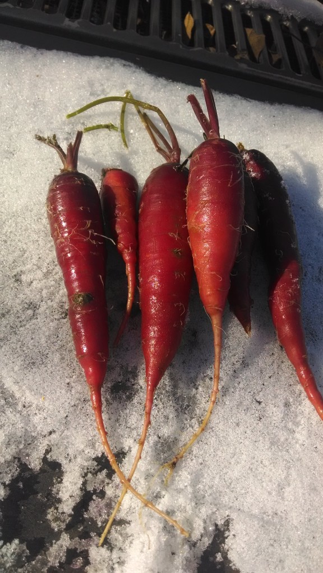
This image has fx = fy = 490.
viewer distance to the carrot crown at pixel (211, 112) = 30.9 cm.
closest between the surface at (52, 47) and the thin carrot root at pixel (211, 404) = The thin carrot root at pixel (211, 404).
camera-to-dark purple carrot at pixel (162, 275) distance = 28.5 cm.
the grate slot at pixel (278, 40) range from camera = 40.8 cm.
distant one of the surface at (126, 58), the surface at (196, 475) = The surface at (126, 58).
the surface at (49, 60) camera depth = 37.0 cm.
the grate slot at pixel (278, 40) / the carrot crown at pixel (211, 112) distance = 15.3 cm.
